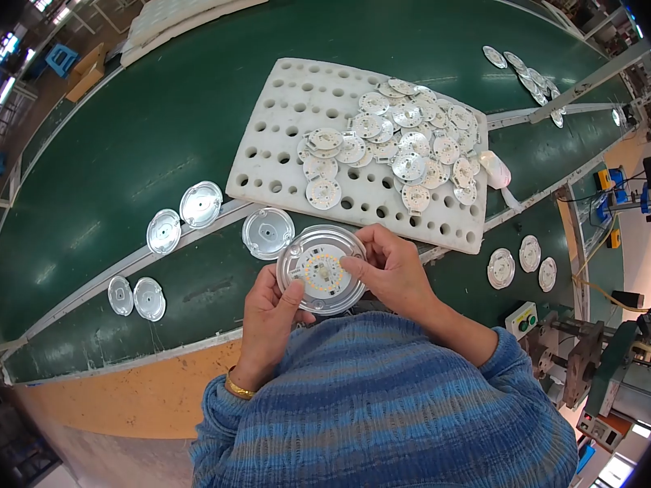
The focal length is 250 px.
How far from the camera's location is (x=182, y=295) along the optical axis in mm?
502

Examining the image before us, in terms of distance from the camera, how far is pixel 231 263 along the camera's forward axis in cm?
50.7

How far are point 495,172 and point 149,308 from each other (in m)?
0.913

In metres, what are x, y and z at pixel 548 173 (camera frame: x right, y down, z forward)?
(0.718, -0.227, 0.540)

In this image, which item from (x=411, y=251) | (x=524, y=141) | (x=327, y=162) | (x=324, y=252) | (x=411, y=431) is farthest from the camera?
(x=524, y=141)

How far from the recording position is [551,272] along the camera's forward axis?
566 mm

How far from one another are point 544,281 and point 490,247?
28.2 centimetres

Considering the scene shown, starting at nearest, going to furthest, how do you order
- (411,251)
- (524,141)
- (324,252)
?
(411,251) → (324,252) → (524,141)

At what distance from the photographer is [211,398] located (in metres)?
0.253

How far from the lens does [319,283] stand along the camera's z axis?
29.6cm

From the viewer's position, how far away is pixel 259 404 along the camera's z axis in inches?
7.76

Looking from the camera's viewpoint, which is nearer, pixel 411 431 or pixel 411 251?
pixel 411 431

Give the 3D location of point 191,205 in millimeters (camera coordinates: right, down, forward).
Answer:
(-302, -87, 501)

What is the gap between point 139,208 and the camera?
50.2 centimetres

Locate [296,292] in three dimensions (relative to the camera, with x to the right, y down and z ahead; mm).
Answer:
(-33, 56, 280)

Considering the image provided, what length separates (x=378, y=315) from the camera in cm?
34.6

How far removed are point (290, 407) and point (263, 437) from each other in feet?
0.131

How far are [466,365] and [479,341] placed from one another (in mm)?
81

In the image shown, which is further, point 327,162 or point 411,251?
point 327,162

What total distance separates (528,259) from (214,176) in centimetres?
87.2

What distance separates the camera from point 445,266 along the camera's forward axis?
1.816 feet

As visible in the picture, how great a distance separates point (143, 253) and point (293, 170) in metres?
0.420

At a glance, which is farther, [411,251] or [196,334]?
[196,334]
